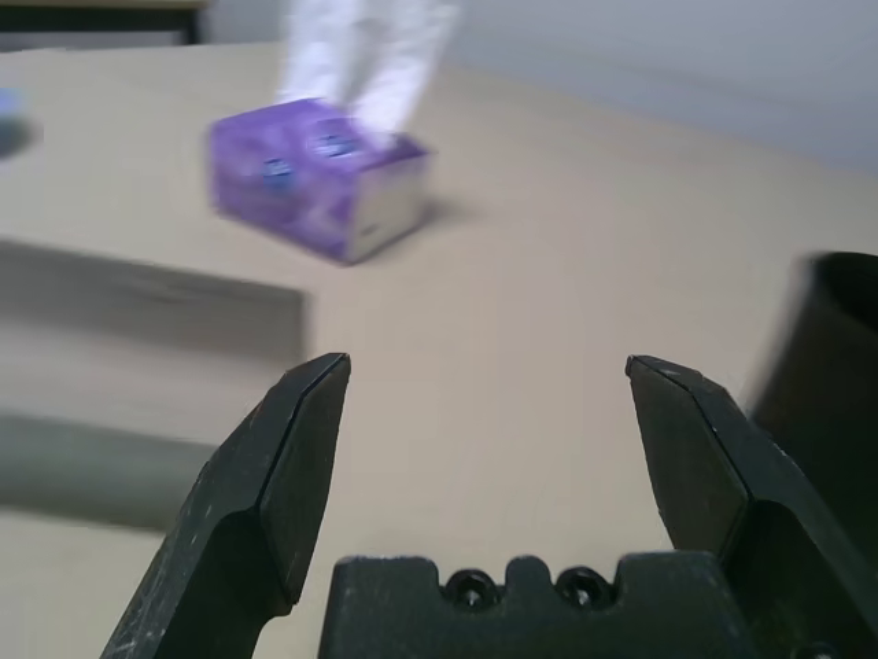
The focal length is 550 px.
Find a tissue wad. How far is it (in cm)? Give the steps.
Position in the image: (297, 172)
Opposite edges: (210, 134), (422, 218)
Apparent size = √((422 - 210)² + (218 - 134)²) = 228 px
Actual size ≈ 15.3 cm
Distance from the camera = focal length × actual size / apparent size = 550 × 15.3 / 228 = 36.9 cm
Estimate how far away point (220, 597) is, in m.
0.074
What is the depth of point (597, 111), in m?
0.888
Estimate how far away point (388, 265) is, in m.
0.357
